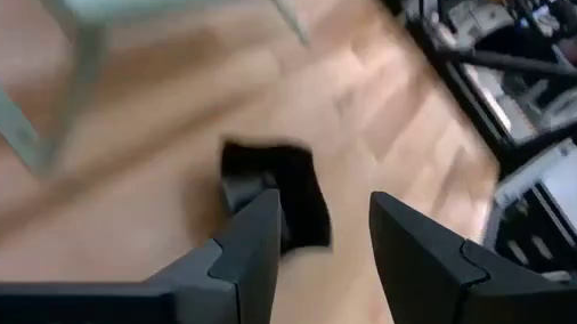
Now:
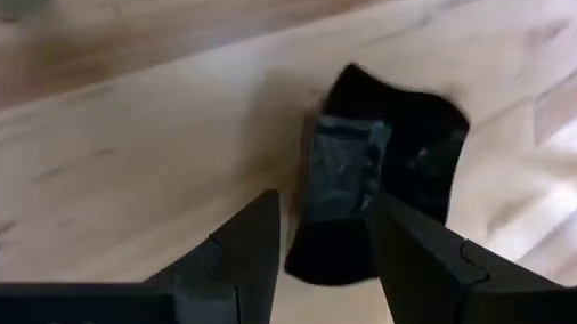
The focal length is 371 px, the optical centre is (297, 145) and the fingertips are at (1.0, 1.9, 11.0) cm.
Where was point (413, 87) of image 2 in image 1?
[270, 145]
